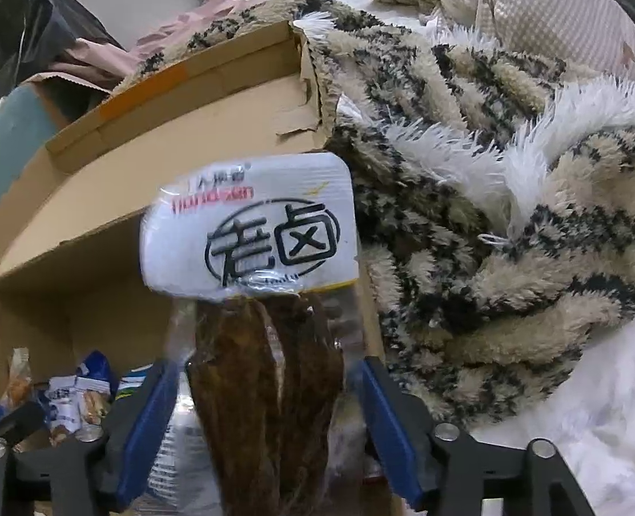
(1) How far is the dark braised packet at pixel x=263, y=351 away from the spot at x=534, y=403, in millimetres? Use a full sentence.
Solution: As the crow flies, the dark braised packet at pixel x=263, y=351 to the spot at x=534, y=403 is 183 millimetres.
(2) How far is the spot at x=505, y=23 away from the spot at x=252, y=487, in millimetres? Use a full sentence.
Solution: As the crow flies, the spot at x=505, y=23 to the spot at x=252, y=487 is 404 millimetres.
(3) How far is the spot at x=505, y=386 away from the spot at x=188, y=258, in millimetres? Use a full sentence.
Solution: As the crow flies, the spot at x=505, y=386 to the spot at x=188, y=258 is 183 millimetres.
